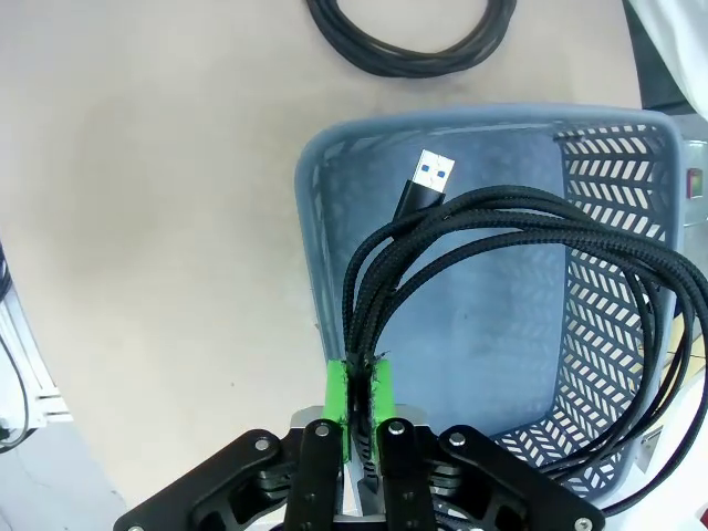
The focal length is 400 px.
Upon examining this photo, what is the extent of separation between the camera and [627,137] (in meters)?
0.21

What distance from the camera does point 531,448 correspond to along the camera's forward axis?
0.33m

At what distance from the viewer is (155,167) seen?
0.26 meters

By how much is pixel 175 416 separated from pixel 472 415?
0.27 meters

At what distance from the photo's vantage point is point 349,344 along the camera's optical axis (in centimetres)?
14.4

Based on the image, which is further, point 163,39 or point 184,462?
point 184,462

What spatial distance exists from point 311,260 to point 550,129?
0.698 ft

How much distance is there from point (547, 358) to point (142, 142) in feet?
1.28

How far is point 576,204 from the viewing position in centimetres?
28.5

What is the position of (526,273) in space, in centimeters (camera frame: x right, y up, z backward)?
(14.5, 0.0, -31.6)

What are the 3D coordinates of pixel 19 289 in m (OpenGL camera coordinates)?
(-0.292, -0.014, -0.262)

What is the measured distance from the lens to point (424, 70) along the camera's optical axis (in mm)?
250

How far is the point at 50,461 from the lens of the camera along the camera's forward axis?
129.5 cm

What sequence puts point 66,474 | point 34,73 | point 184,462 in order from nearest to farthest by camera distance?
point 34,73, point 184,462, point 66,474

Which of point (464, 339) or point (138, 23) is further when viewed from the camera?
point (464, 339)

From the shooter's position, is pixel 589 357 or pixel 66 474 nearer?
pixel 589 357

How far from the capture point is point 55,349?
0.925 ft

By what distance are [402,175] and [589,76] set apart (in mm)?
198

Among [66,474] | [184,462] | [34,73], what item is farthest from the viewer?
[66,474]

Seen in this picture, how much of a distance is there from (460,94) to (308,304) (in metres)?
0.20

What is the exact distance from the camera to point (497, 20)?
9.52 inches

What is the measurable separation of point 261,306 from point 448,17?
263mm

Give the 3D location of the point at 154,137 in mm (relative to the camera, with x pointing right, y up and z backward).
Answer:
(-142, 97, -251)
